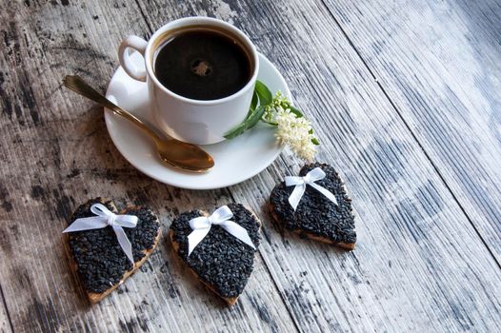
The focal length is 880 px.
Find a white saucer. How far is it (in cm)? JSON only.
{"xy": [223, 153], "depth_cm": 68.1}
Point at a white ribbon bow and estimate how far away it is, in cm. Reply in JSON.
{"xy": [106, 222], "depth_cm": 64.6}
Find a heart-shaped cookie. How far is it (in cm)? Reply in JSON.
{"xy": [108, 249], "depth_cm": 64.1}
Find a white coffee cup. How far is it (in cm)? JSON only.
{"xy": [184, 107], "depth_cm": 63.2}
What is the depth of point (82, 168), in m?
0.680
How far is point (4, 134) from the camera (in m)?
0.685
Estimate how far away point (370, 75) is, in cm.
76.4
